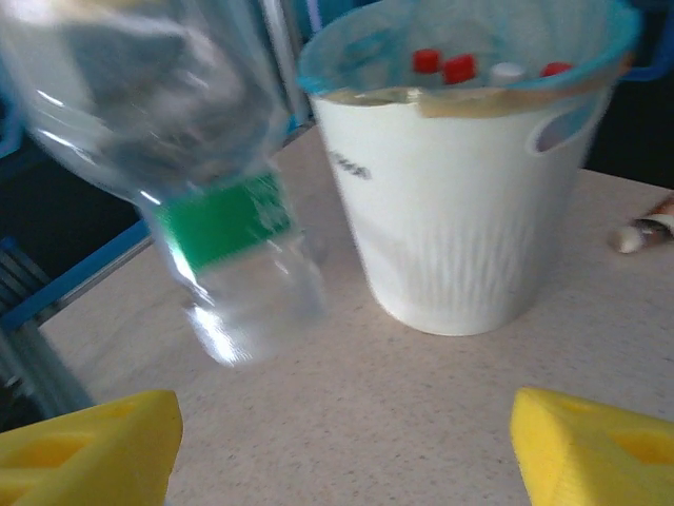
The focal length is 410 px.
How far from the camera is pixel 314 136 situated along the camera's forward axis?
2.844 feet

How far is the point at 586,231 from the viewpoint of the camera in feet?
1.812

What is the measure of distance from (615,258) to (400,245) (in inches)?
12.44

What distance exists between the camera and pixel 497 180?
301mm

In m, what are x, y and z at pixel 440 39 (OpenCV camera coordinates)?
(0.111, -0.236, 0.444)

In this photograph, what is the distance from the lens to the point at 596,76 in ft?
0.852

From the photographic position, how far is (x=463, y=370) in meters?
0.449

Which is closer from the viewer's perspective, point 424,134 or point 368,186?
point 424,134

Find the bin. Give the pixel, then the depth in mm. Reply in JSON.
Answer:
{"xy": [474, 221], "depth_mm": 333}

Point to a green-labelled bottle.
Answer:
(226,215)

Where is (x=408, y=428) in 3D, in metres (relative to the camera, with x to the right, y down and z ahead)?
(0.070, 0.174, 0.416)

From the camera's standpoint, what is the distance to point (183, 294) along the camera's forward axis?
611 mm

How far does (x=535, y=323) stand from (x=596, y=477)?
449 mm

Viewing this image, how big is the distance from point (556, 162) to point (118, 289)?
2.049ft

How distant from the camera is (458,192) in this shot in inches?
12.10

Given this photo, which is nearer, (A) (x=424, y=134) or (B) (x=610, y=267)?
(A) (x=424, y=134)

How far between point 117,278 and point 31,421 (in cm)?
23.4

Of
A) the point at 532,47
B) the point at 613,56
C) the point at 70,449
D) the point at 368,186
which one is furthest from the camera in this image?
the point at 532,47

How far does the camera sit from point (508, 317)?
1.529 ft
